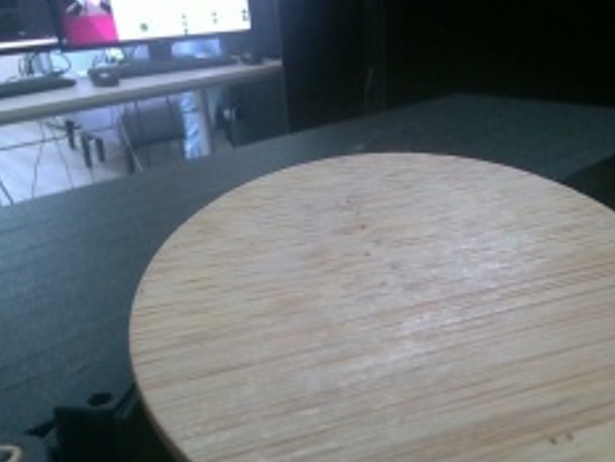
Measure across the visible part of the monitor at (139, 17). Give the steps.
Physical size ≈ 58.6 cm
Endpoints: (59, 17), (249, 17)
Apparent size = 249 − 59 = 190 px
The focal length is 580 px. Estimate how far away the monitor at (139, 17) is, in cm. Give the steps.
Depth = focal length × physical size / apparent size = 580 × 58.6 / 190 = 178.9 cm
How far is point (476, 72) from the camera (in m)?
1.409
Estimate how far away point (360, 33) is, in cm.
157.6
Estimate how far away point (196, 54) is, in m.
1.968
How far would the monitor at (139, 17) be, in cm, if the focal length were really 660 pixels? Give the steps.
Depth = focal length × physical size / apparent size = 660 × 58.6 / 190 = 203.6 cm
